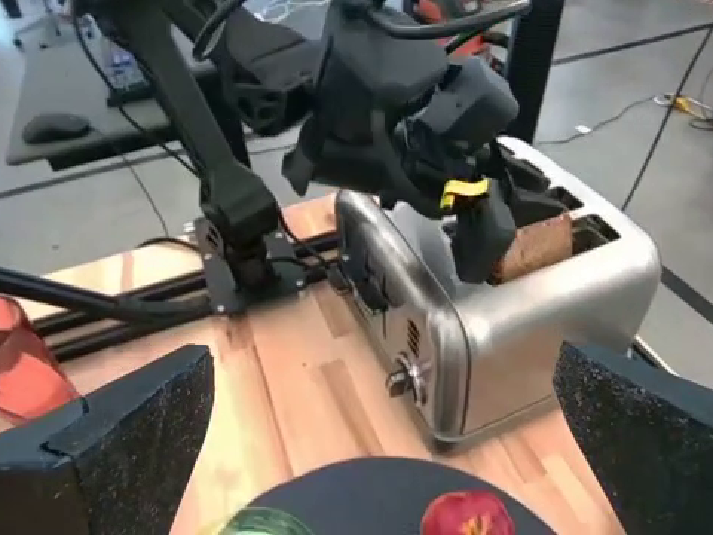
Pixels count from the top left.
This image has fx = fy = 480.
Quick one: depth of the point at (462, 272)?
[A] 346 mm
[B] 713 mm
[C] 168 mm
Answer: [A] 346 mm
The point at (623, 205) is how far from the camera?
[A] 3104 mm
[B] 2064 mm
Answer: [B] 2064 mm
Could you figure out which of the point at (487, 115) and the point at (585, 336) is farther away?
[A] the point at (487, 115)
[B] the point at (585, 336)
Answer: [B] the point at (585, 336)
